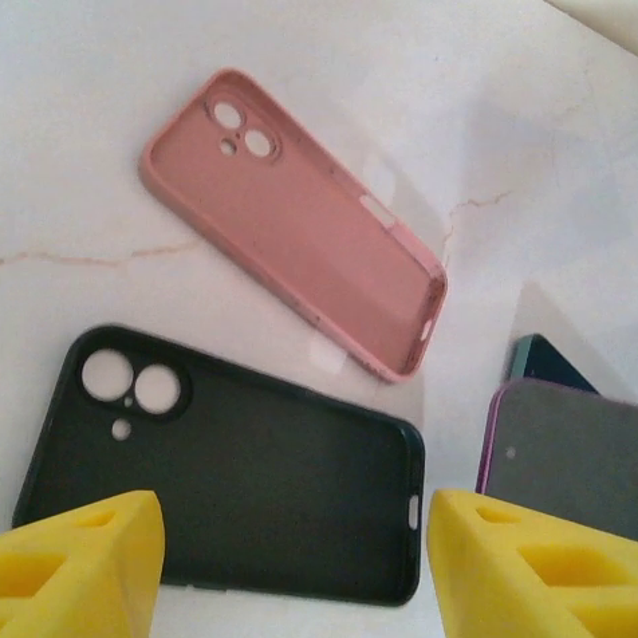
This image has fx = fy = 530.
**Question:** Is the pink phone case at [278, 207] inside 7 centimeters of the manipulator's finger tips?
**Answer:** No

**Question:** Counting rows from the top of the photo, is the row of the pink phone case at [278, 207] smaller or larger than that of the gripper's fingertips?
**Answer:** Smaller

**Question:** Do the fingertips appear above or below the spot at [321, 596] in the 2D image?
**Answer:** Above

